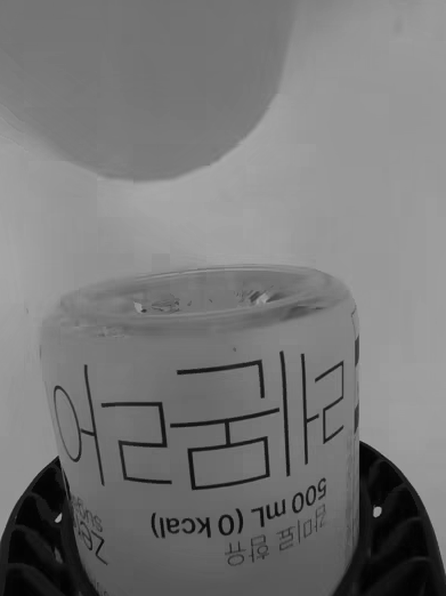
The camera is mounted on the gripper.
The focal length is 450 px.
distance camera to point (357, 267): 9.3 inches
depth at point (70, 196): 10.2 inches
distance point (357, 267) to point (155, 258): 4.3 inches
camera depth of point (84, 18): 5.3 inches
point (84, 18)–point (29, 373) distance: 7.0 inches
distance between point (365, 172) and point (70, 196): 6.7 inches
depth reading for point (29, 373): 9.6 inches
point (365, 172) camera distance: 9.7 inches
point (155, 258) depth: 9.9 inches
